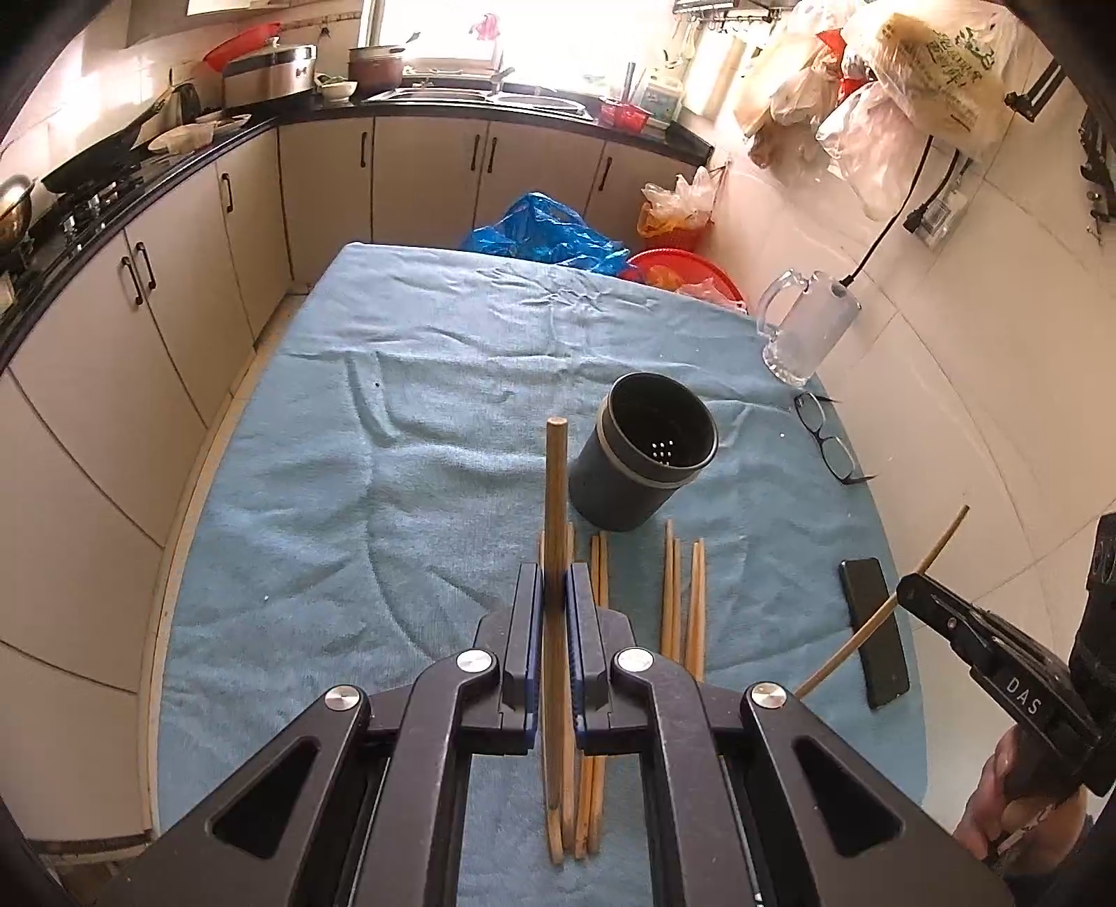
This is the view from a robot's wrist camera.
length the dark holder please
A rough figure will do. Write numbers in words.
twelve centimetres

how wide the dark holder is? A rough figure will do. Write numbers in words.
seven centimetres

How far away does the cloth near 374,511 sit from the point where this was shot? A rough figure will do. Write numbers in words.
twenty-nine centimetres

